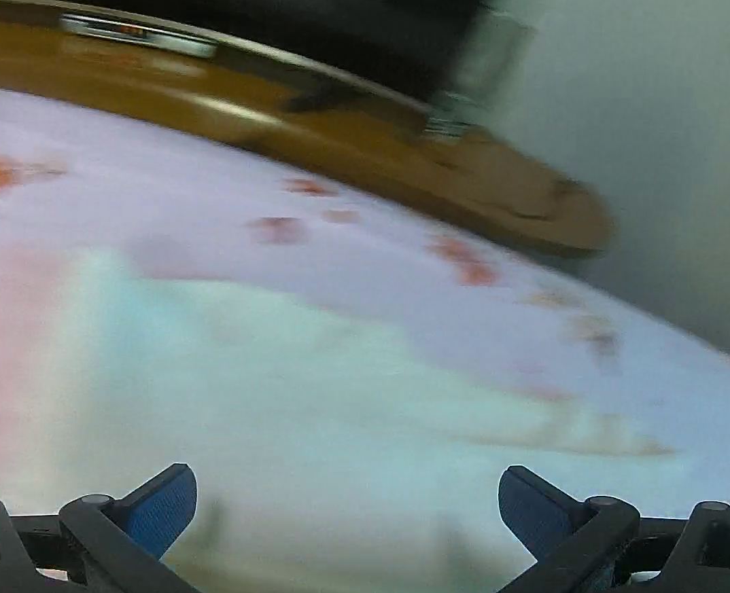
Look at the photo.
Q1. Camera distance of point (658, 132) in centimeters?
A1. 105.6 centimetres.

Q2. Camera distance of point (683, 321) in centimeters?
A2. 139.2 centimetres.

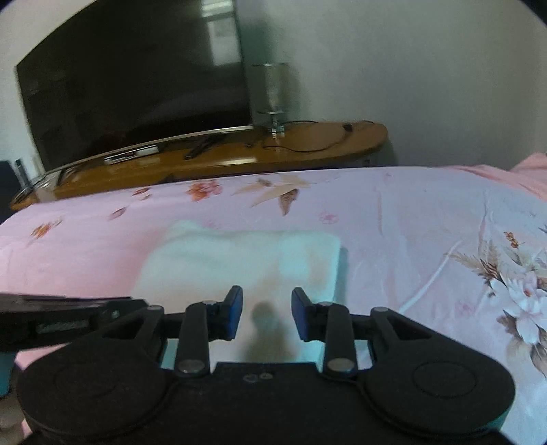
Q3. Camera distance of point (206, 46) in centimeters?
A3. 64.7 centimetres.

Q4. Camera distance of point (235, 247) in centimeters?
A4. 24.3 centimetres.

